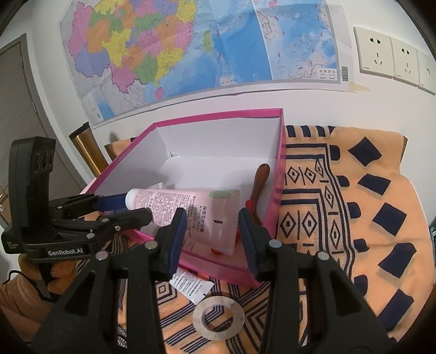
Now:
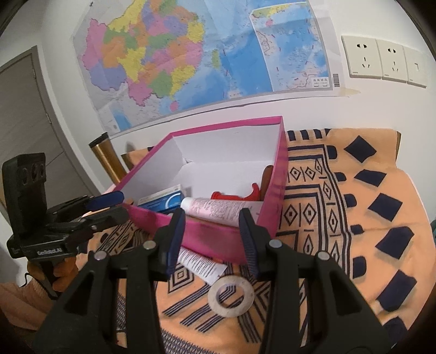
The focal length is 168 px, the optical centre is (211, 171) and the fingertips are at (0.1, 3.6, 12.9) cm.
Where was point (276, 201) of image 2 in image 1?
[273, 207]
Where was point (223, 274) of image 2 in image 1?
[209, 293]
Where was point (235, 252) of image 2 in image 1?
[225, 265]
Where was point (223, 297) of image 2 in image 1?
[210, 318]
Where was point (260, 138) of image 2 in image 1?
[256, 131]
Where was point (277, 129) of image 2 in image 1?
[276, 123]
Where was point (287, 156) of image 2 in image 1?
[285, 154]
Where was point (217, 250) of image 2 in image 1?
[205, 262]
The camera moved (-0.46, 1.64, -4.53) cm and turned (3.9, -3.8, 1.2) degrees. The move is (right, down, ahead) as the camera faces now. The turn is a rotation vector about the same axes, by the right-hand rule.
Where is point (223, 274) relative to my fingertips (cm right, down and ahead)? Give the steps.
Match in image 1: (209, 293)
Lens distortion: too large to triangulate
Estimated depth ≈ 20.0 cm
Right of the camera ≈ 1.6 cm
Down from the camera ≈ 14.4 cm
From the fingertips = (right, down, depth) - fingertips = (1.6, 14.4, 20.0) - (0.1, 3.6, 12.9) = (1.5, 10.8, 7.1) cm
If I closed now, would that point be between the fingertips? no
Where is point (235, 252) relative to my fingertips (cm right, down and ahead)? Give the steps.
Match in image 1: (225, 265)
Lens distortion: too large to triangulate
Estimated depth ≈ 17.7 cm
Right of the camera ≈ 2.8 cm
Down from the camera ≈ 9.4 cm
From the fingertips = (right, down, depth) - fingertips = (2.8, 9.4, 17.7) - (0.1, 3.6, 12.9) = (2.7, 5.8, 4.8) cm
If I closed now, would that point be between the fingertips? no
